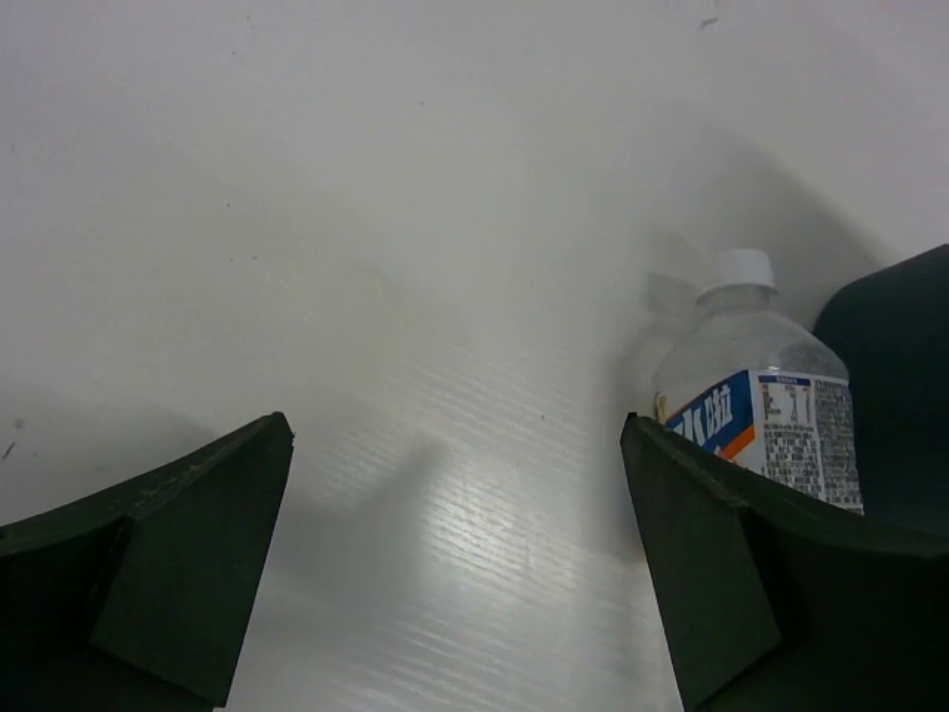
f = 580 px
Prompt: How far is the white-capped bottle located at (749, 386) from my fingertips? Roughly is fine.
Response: About 5 in.

